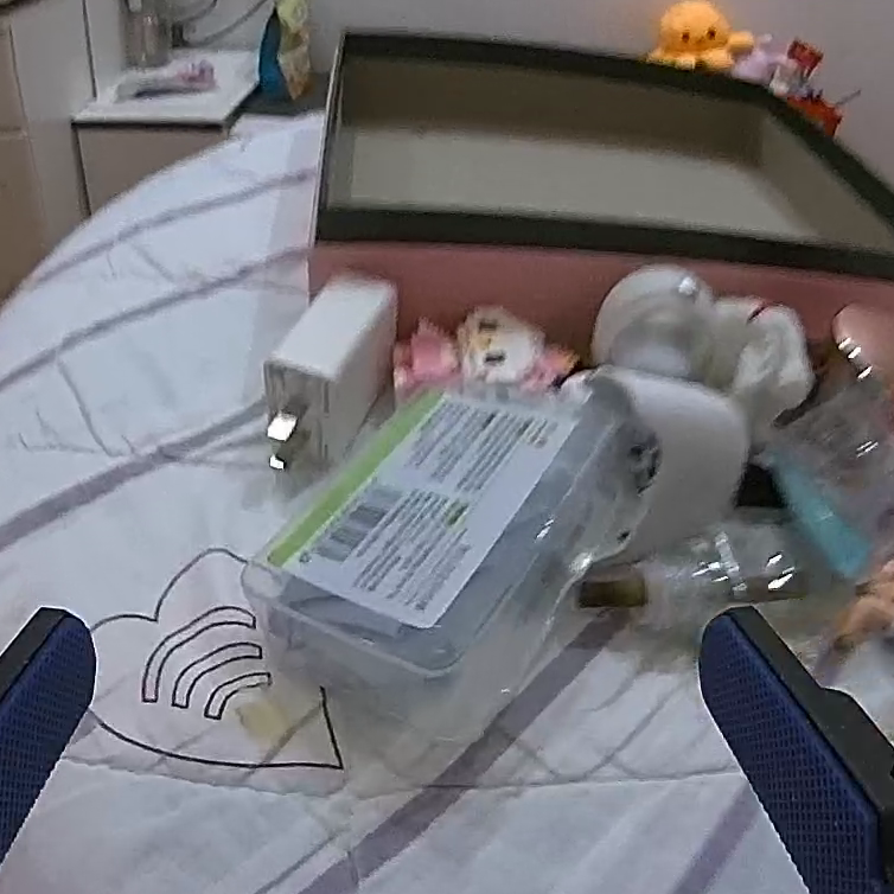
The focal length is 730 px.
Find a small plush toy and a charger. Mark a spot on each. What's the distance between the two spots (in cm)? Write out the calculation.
Small plush toy: pixel (694, 37), depth ≈ 110.6 cm
Charger: pixel (325, 375), depth ≈ 19.8 cm
Difference across the image ≈ 85.3 cm
Depth difference = 110.6 - 19.8 = 90.8 cm
Total distance = sqrt(difference across the image^2 + depth difference^2) = sqrt(85.3^2 + 90.8^2) = 124.6 cm
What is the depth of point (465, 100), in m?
0.41
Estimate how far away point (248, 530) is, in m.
0.19
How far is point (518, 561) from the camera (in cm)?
14.7
